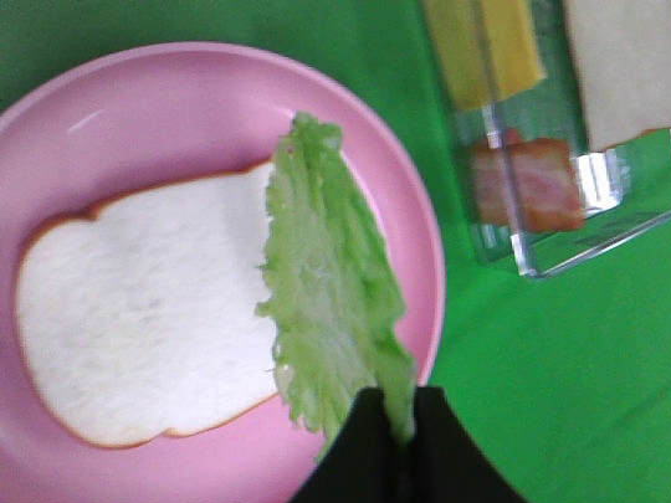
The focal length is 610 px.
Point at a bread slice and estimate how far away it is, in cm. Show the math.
Pixel: (144, 340)
Edge pixels: (133, 193), (185, 434)
Size in pixels = sqrt((185 - 133)^2 + (434 - 193)^2) = 247 px
Physical size ≈ 9.8 cm
Depth = focal length * physical size / size in pixels = 610 * 9.8 / 247 = 24.2 cm
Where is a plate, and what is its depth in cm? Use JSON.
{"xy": [153, 114], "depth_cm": 25.2}
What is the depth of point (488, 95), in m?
0.29
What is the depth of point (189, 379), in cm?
24.9
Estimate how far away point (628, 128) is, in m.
0.36
